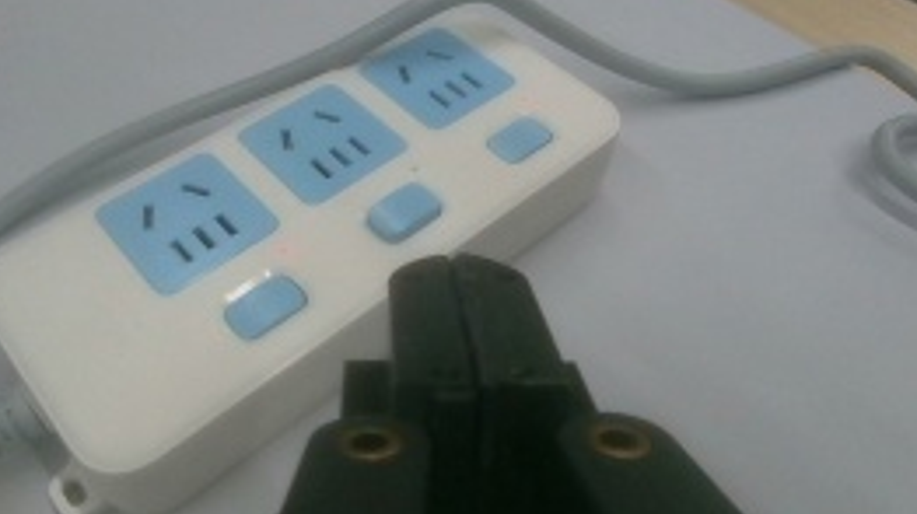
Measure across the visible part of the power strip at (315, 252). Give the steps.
True span ≈ 16.6 cm
Endpoints: (36, 402), (604, 99)
Span in the image = √((604 - 36)² + (402 - 99)²) = 644 px
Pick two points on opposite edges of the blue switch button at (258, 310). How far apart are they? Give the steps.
True span ≈ 1.7 cm
Endpoints: (231, 329), (296, 286)
Span in the image = √((296 - 231)² + (329 - 286)²) = 78 px
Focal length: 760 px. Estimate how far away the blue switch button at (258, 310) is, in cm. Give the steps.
Depth = focal length × true span / span in the image = 760 × 1.7 / 78 = 16.6 cm
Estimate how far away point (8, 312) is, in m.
0.170
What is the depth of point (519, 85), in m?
0.219
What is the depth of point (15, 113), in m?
0.246
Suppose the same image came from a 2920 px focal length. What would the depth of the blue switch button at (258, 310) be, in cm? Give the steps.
Depth = focal length × true span / span in the image = 2920 × 1.7 / 78 = 63.6 cm
